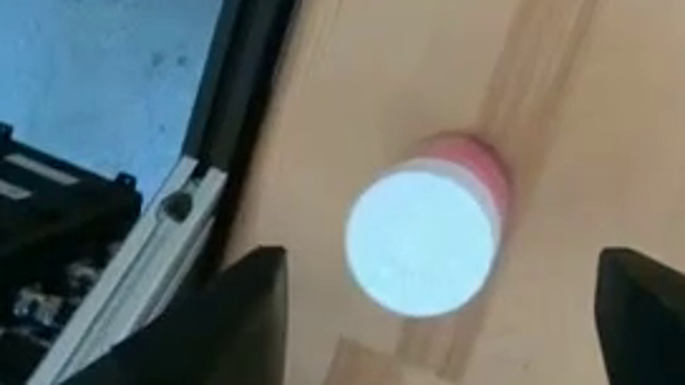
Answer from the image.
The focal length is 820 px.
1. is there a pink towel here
No.
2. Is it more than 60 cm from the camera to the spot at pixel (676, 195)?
No.
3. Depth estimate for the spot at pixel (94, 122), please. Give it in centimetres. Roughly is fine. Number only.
124
